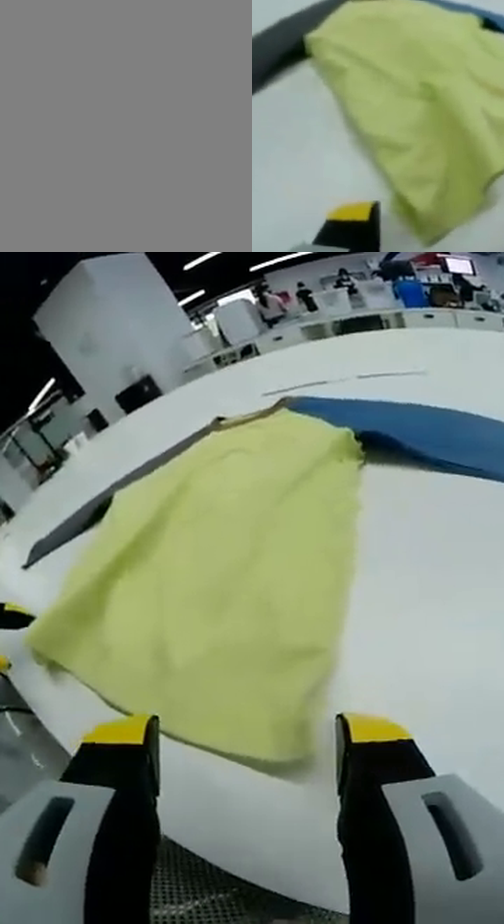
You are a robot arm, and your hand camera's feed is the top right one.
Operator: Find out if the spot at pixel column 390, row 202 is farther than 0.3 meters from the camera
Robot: nope
